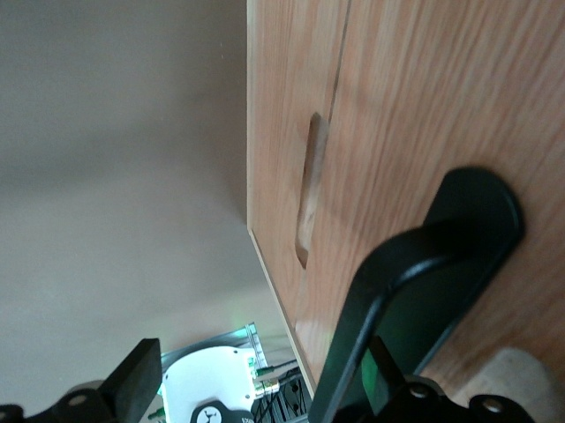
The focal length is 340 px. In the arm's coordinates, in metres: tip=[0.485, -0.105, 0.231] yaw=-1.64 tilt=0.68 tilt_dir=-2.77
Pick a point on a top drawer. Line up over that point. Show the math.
Top drawer: at (442, 115)
Going straight down, the gripper lands at: (188, 109)
Error right in the image ~ 0.071 m
Error up in the image ~ 0.095 m
Image right, in the arm's axes = (cos(yaw), sin(yaw)) = (cos(-1.64), sin(-1.64)) = (-0.069, -0.998)
Image up, in the arm's axes = (-sin(yaw), cos(yaw)) = (0.998, -0.069)
Move = error right * image right + error up * image up = 0.071 * (-0.069, -0.998) + 0.095 * (0.998, -0.069) = (0.090, -0.077) m
New position = tip + move = (0.485, -0.105) + (0.090, -0.077) = (0.575, -0.182) m
Distance to move = sqrt(0.090**2 + (-0.077)**2) = 0.118 m
Lined up to begin with (within 0.02 m)? 0.118 >= 0.02, so no
